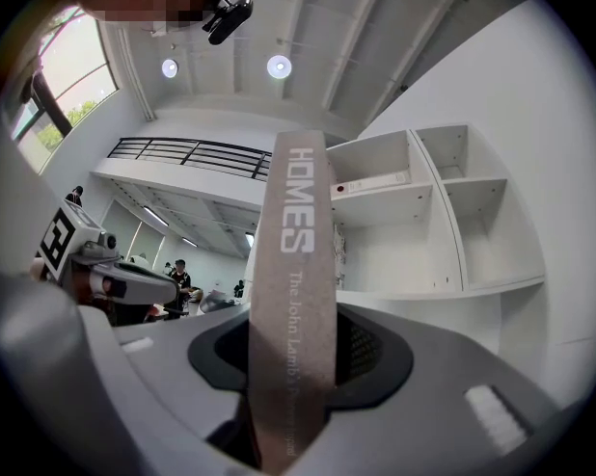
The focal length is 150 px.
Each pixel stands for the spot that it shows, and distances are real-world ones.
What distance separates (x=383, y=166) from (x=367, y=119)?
403.8 cm

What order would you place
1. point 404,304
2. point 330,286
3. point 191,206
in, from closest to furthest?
point 330,286 → point 404,304 → point 191,206

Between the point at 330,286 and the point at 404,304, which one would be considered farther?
the point at 404,304

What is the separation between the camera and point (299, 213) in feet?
0.312

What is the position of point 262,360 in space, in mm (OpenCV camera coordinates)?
(-20, 68, 66)

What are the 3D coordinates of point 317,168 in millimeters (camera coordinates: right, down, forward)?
(15, -53, 103)

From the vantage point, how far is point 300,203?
97 millimetres

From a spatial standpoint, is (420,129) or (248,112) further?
(248,112)

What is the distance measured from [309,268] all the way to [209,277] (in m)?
6.930

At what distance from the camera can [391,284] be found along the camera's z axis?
50.1cm

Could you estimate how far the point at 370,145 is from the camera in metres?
0.556

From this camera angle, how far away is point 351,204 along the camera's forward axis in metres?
0.511

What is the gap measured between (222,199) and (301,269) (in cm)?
250.6

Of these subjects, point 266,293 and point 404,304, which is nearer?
point 266,293

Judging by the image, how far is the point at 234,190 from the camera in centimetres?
212.4

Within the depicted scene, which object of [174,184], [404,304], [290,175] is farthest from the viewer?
[174,184]

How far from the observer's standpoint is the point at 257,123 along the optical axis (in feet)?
9.515

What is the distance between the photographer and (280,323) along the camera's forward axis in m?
0.073

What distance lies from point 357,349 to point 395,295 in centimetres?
31.4

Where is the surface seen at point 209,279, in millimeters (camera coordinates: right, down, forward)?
(-3778, 1814, 5625)

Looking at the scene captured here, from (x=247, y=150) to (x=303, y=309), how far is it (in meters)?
3.276

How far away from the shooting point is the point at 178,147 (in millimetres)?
2399

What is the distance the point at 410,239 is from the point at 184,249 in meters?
7.512
